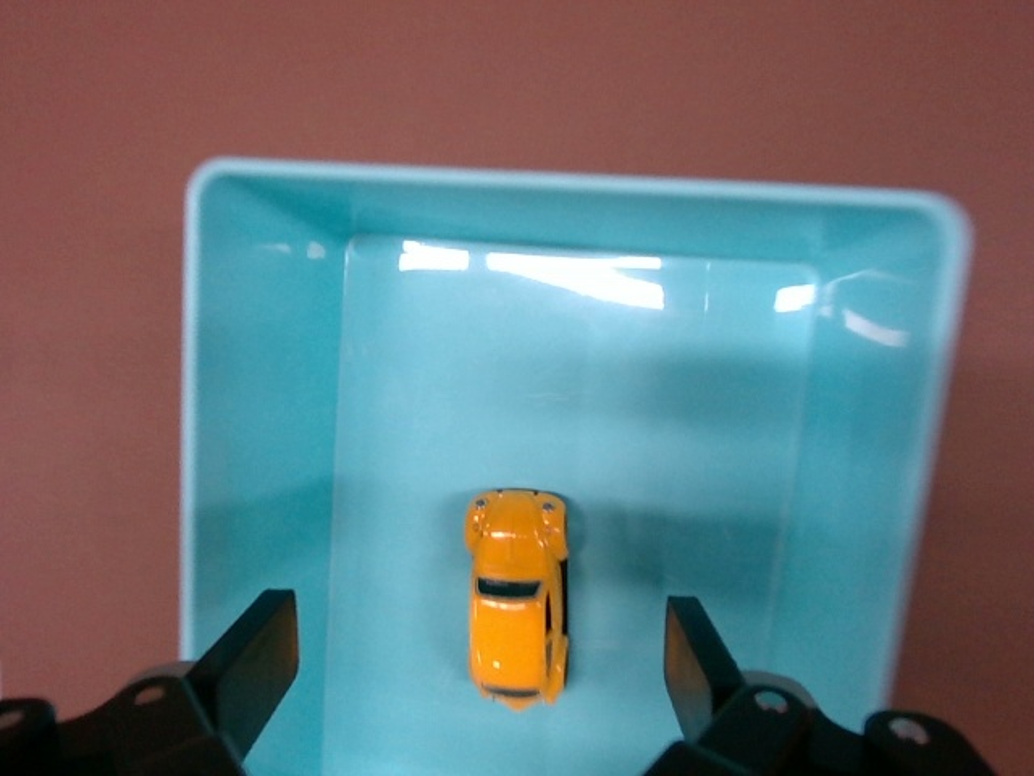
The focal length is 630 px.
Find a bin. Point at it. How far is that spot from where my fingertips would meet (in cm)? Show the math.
Where the fingertips would meet: pixel (482, 631), depth ≈ 16.4 cm
Bin: pixel (259, 404), depth ≈ 26.0 cm
Ahead = object depth − fingertip depth = 26.0 − 16.4 = 9.6 cm
Right of the fingertips ≈ -9.9 cm
Down from the fingertips ≈ -5.8 cm
Straight-line distance = √(ahead² + right² + down²) = √(9.6² + (-9.9)² + (-5.8)²) = 15.0 cm
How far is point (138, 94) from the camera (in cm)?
32.2
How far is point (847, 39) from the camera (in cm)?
26.3
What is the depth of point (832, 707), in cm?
22.0
